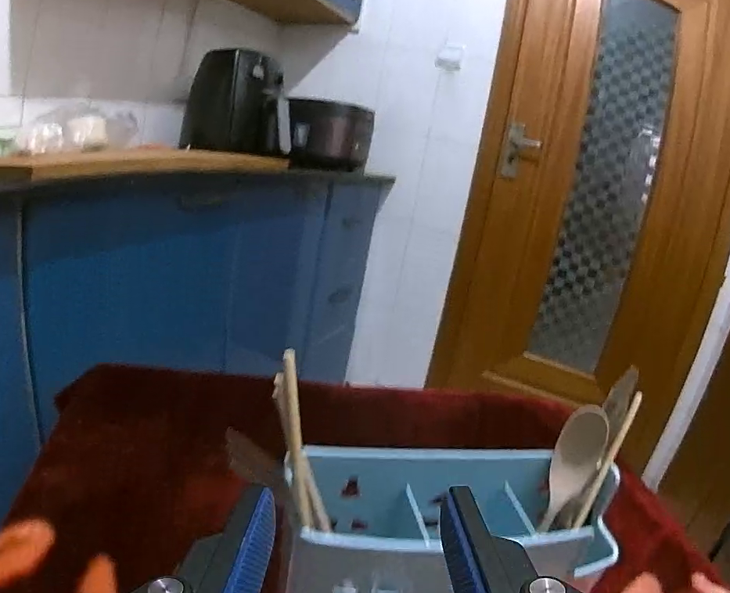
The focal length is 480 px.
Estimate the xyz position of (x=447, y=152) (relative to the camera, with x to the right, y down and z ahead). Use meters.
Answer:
(0.262, -0.470, 1.508)

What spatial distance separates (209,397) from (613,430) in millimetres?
361

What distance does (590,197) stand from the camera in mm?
1376

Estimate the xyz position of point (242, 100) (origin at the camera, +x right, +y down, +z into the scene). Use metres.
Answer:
(-0.295, -0.492, 1.102)

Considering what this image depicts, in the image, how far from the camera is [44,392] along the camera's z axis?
56.4cm

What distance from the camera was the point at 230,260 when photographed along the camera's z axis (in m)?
0.936

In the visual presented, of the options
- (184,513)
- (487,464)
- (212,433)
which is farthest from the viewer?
(212,433)

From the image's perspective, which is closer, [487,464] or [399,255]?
[487,464]

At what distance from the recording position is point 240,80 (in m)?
1.080

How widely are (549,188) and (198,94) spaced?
3.440 feet

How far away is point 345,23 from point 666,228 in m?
1.238

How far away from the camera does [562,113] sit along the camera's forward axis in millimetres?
1348

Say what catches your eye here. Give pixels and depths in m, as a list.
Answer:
- light blue utensil caddy (386, 580): 0.181 m
- red flowered cloth (123, 463): 0.331 m
- pale spoon (580, 459): 0.250 m
- wooden door (600, 188): 1.357 m

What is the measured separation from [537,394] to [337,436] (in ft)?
4.208

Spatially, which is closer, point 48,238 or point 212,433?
point 212,433

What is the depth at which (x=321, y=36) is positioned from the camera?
5.122ft

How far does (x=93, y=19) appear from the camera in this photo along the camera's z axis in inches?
35.74

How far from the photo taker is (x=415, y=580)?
0.183 m
